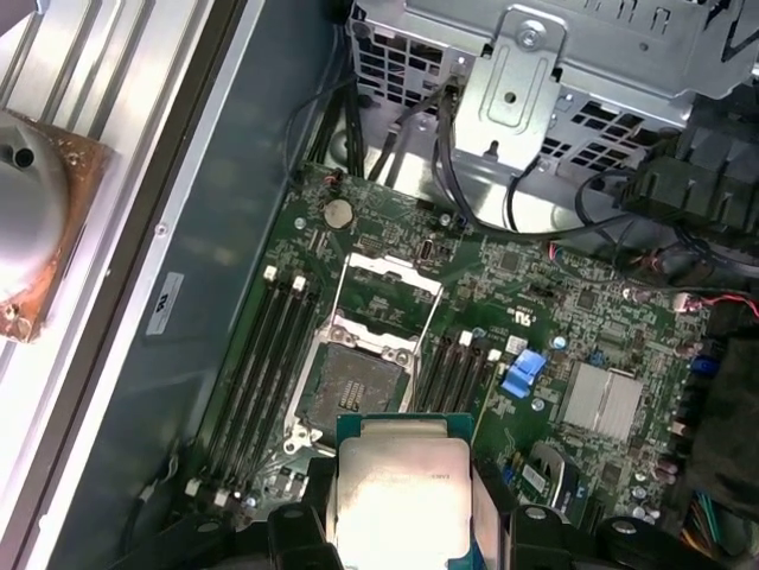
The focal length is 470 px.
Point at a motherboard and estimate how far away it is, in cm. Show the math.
Pixel: (383, 308)
Endpoints: (238, 324), (674, 475)
Size in pixels = sqrt((674 - 238)**2 + (475 - 324)**2) = 461 px
Physical size ~ 30.8 cm
Depth = focal length * physical size / size in pixels = 470 * 30.8 / 461 = 31.4 cm
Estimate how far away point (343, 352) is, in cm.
31.9
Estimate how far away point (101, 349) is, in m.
0.173
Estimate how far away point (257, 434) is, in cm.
31.7
